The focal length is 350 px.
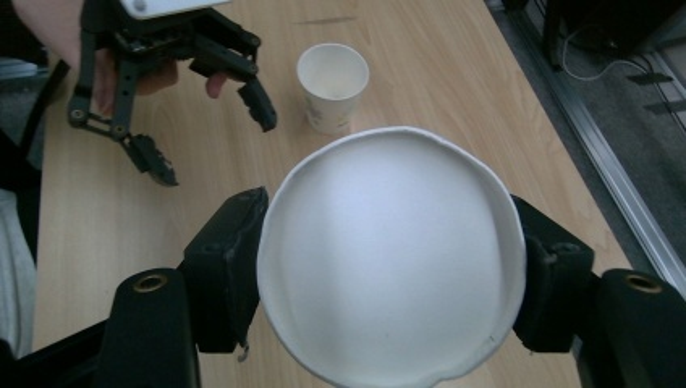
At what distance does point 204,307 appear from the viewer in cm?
7.0

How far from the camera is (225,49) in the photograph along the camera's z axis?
10.07 inches

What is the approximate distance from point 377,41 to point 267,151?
22.0cm

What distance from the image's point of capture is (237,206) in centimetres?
8.6

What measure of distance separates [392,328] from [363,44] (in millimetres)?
460

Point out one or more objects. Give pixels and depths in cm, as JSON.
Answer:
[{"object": "single cup", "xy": [332, 88], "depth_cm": 40.4}]

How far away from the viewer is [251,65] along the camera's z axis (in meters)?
0.27

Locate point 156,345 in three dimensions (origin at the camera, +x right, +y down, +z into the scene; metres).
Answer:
(-0.028, 0.023, 0.053)

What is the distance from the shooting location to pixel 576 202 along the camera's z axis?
40.3 cm

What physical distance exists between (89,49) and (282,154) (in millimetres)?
216

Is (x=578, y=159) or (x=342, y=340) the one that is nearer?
(x=342, y=340)

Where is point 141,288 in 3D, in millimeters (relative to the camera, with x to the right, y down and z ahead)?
(-38, 18, 66)

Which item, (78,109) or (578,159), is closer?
(78,109)

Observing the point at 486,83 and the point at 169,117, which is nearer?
the point at 169,117

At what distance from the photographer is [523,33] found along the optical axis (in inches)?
55.57

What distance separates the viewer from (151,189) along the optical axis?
1.232 feet

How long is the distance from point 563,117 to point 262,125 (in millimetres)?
1335

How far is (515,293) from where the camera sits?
2.87 inches
